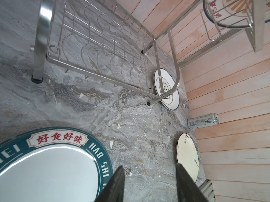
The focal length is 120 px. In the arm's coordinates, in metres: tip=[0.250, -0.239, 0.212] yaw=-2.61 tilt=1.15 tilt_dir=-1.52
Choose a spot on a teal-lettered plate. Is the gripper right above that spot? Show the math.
Teal-lettered plate: at (42, 170)
Where the gripper would land: (71, 171)
Error right in the image ≈ -0.044 m
Error up in the image ≈ 0.002 m
Image right, in the arm's axes = (cos(yaw), sin(yaw)) = (cos(-2.61), sin(-2.61)) = (-0.862, -0.507)
Image up, in the arm's axes = (-sin(yaw), cos(yaw)) = (0.507, -0.862)
Move = error right × image right + error up × image up = -0.044 × (-0.862, -0.507) + 0.002 × (0.507, -0.862) = (0.039, 0.021) m
Goal = tip + move = (0.250, -0.239) + (0.039, 0.021) = (0.289, -0.218) m
Distance to move = √(0.039² + 0.021²) = 0.044 m
Lined up (within 0.02 m)? 0.044 ≥ 0.02, so no
